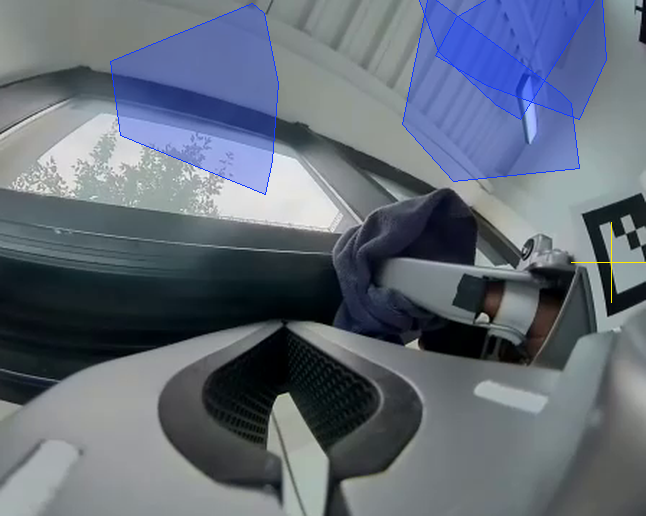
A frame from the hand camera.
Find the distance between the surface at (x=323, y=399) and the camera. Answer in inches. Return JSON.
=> {"estimate_in": 3.5}
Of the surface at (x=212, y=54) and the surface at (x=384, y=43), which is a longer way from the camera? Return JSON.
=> {"estimate": "surface at (x=384, y=43)"}
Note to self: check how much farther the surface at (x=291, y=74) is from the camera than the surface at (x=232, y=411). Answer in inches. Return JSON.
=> {"estimate_in": 24.5}
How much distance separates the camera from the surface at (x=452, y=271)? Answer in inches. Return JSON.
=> {"estimate_in": 4.7}
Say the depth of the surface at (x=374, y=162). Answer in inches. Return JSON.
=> {"estimate_in": 47.2}
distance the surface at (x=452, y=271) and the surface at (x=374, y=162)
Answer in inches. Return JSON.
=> {"estimate_in": 48.8}
